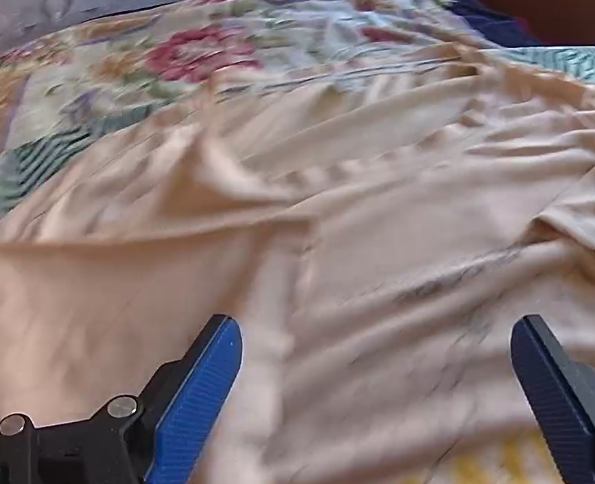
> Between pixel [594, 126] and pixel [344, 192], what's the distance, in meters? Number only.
0.190
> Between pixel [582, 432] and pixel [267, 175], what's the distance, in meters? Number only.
0.199
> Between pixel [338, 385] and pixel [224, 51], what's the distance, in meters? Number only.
0.867
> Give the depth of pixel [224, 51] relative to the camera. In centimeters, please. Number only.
86.4
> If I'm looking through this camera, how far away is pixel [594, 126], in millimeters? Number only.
236
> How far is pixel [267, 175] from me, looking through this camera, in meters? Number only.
0.233
